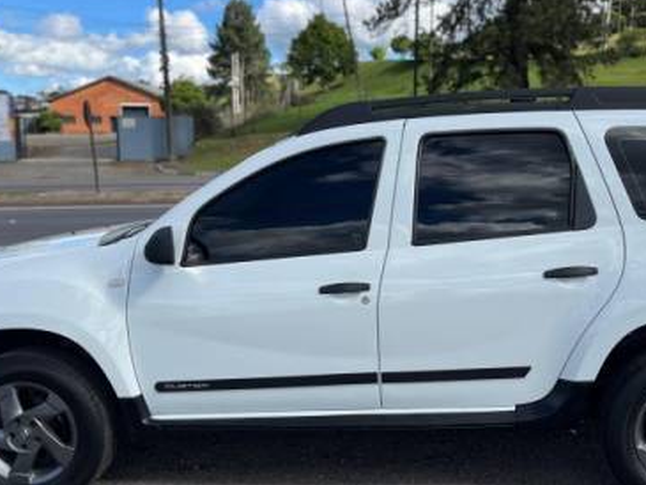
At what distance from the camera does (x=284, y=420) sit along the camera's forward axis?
365 cm

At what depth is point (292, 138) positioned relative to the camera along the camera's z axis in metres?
3.85

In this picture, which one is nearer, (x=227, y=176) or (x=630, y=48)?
(x=227, y=176)

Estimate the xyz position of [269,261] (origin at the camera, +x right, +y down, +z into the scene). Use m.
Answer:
(-0.23, 0.08, 3.59)

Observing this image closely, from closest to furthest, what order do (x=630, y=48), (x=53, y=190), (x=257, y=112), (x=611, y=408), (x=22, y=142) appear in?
(x=611, y=408) < (x=53, y=190) < (x=630, y=48) < (x=22, y=142) < (x=257, y=112)

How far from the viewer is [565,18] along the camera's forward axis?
2816cm

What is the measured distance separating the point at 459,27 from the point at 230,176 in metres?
28.4

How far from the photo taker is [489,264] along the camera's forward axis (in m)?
3.44

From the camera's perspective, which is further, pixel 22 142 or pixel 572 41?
pixel 22 142

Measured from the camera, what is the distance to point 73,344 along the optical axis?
12.6 feet

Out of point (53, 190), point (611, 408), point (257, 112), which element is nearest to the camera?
point (611, 408)

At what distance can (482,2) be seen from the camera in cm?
2993

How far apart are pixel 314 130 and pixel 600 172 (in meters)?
1.28

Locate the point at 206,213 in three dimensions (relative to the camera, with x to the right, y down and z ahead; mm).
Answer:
(-509, -127, 3702)

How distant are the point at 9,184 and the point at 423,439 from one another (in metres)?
27.0

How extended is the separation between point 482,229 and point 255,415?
50.0 inches

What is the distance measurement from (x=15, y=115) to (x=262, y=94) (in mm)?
32348

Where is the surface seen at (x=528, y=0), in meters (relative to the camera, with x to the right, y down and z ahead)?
(7.04, -8.28, 28.48)

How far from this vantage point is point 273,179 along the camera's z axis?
3712 mm

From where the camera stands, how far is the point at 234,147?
4110 cm

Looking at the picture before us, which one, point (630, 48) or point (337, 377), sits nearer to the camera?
point (337, 377)

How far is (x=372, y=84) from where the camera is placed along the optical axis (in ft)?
234

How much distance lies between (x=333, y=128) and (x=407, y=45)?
4570 centimetres
